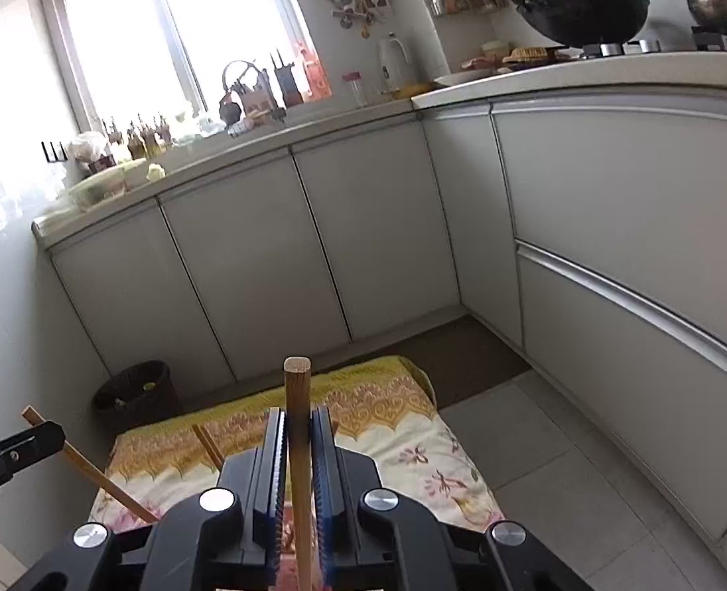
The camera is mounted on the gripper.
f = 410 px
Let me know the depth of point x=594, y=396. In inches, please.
30.4
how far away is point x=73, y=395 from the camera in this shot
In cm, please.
88.7
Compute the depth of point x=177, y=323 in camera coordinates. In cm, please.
116.0
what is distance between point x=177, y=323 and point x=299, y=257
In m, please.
0.428
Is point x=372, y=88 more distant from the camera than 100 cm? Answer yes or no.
Yes.
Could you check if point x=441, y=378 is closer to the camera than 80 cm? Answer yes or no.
No.
